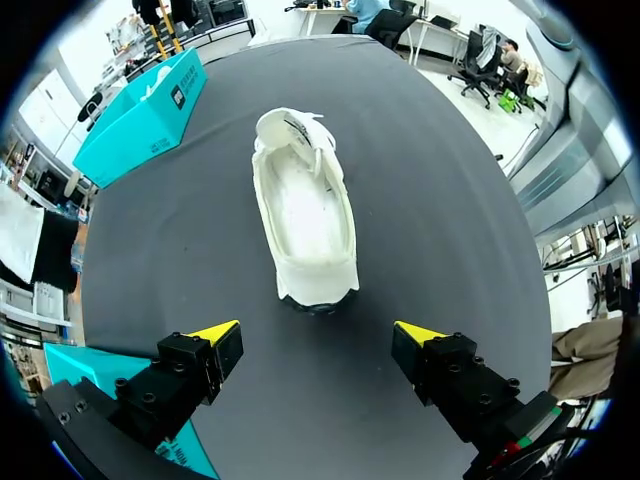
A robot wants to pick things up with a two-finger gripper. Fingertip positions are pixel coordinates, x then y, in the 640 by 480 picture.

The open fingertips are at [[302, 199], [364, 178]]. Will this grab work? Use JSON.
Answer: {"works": true}

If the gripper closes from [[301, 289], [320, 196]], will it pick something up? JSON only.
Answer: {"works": false, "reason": "too_narrow"}

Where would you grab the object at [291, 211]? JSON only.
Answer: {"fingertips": [[259, 241], [351, 195]]}

